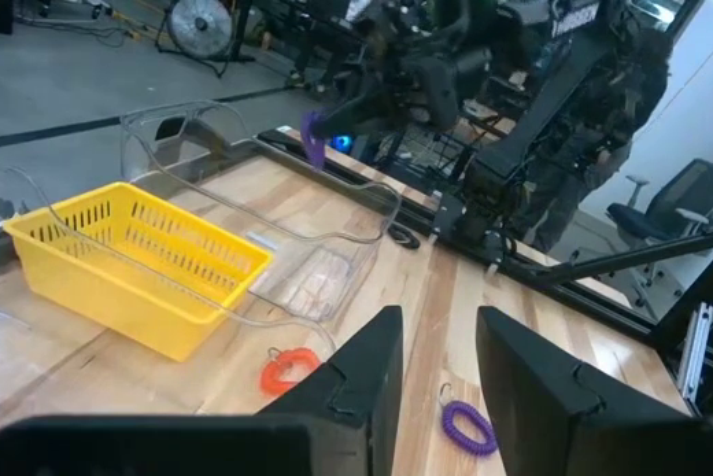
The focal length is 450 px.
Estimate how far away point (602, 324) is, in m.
0.726
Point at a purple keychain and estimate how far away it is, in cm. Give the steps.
Position in the image: (455, 406)
Opposite edges: (439, 400), (491, 452)
Apparent size = √((491 - 439)² + (452 - 400)²) = 74 px
Physical size ≈ 6.3 cm
Distance from the camera = focal length · physical size / apparent size = 450 · 6.3 / 74 = 38.3 cm
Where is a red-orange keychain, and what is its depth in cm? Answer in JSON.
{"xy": [299, 355], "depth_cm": 37.9}
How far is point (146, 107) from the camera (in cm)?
272.4
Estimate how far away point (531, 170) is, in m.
0.644
